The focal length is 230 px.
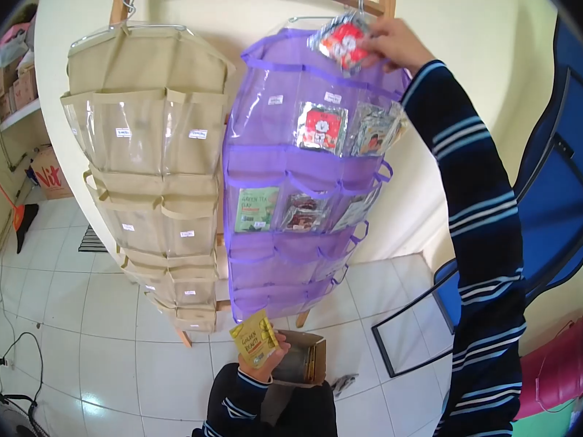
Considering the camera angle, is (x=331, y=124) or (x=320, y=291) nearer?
(x=331, y=124)

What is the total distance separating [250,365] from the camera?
27.0 centimetres

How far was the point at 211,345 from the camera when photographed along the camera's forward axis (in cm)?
66.4

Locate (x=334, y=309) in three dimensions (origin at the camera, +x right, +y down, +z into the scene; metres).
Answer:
(0.180, 0.373, 0.861)

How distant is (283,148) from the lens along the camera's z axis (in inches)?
13.36

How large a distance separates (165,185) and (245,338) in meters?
0.244

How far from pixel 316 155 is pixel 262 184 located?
0.097 metres

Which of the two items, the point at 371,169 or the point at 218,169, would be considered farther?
the point at 371,169

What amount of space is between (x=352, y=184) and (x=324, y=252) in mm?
176

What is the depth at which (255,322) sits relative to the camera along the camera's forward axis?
301mm

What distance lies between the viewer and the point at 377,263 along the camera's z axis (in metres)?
1.089

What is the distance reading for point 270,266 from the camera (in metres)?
0.484

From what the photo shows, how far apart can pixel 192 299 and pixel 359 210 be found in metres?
0.408

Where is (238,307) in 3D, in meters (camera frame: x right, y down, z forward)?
(-0.137, 0.231, 0.539)

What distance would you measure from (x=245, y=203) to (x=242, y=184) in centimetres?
5.7

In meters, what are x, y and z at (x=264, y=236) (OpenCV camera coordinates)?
(-0.055, 0.035, 0.447)

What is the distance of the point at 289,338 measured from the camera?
1.792 ft

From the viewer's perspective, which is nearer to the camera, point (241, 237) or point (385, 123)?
point (385, 123)

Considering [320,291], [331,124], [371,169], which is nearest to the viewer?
[331,124]

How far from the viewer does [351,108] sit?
30.8 centimetres

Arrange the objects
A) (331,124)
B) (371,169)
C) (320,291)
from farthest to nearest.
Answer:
(320,291)
(371,169)
(331,124)

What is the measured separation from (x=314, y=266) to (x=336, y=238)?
0.082 metres

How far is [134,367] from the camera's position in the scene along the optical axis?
0.514 meters
